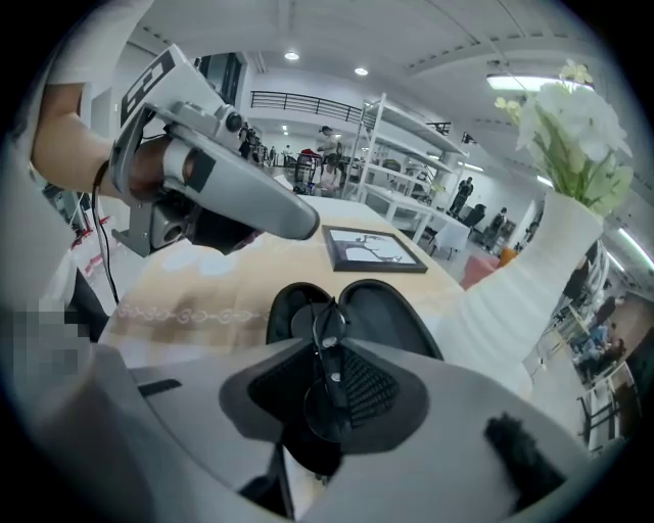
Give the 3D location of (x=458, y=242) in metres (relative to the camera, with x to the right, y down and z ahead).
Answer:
(2.088, -0.324, 2.052)

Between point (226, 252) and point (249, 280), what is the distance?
0.088m

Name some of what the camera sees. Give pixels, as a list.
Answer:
- glasses case (386,311)
- smooth white vase (521,296)

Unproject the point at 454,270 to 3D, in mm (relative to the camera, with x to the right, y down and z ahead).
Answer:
(2145, 131, 2216)

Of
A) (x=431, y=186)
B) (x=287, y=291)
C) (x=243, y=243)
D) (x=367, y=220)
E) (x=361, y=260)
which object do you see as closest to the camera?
(x=243, y=243)

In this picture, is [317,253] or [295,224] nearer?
[295,224]

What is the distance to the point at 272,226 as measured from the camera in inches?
3.33

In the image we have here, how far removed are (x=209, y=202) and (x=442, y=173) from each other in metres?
3.948

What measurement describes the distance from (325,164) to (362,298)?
259.3cm

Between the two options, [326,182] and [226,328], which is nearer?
[226,328]

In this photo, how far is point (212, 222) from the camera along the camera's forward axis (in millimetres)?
101

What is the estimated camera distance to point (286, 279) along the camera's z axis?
0.217 metres

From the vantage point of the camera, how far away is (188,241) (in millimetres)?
239

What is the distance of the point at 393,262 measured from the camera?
0.285 metres

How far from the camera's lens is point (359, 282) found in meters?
0.185

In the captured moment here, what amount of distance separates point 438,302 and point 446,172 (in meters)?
3.688

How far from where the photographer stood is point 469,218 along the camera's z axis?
253.7 centimetres

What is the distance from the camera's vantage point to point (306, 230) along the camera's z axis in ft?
0.301
